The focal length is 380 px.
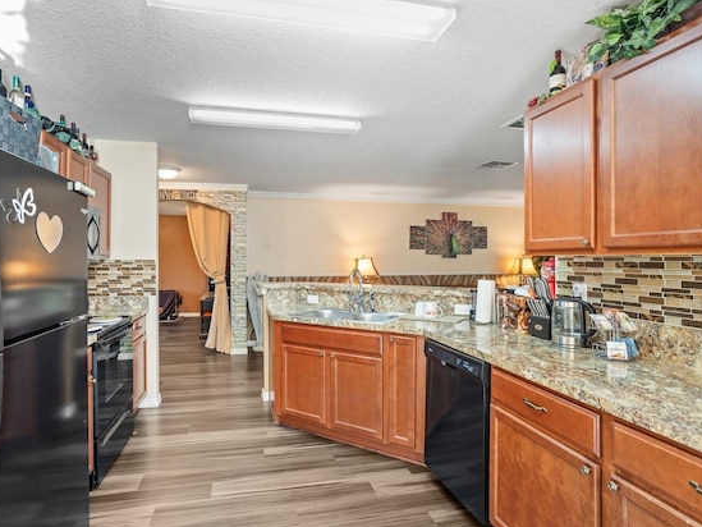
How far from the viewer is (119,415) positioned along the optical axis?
2.60 m

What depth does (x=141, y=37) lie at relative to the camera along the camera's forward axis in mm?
1825

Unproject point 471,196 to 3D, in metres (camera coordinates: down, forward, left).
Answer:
(-1.19, 6.94, -2.12)

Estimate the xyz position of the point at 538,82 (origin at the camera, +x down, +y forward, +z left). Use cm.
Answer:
(-111, 243, -115)

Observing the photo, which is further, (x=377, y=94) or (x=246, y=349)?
(x=246, y=349)

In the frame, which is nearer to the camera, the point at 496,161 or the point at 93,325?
the point at 93,325

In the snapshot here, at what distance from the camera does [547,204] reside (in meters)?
1.92

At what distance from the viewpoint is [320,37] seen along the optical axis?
1892 millimetres

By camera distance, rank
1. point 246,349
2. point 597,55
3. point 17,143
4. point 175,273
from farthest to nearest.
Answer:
point 175,273
point 246,349
point 597,55
point 17,143

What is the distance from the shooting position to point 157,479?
7.63 ft

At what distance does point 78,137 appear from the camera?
262 cm

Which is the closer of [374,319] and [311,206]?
[374,319]

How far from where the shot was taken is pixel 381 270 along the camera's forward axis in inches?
271

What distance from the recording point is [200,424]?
312 centimetres

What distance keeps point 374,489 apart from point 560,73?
8.16ft

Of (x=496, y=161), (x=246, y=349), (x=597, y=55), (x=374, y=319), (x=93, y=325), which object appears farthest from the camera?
(x=246, y=349)

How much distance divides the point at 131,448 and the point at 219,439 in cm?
62

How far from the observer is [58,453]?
1.28m

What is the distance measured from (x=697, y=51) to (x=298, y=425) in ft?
10.00

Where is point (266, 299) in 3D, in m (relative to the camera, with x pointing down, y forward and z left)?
(0.36, 3.75, 0.84)

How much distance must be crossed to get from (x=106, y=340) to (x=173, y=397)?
157cm

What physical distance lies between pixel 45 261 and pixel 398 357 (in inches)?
78.6

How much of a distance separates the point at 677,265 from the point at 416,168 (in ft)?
10.8
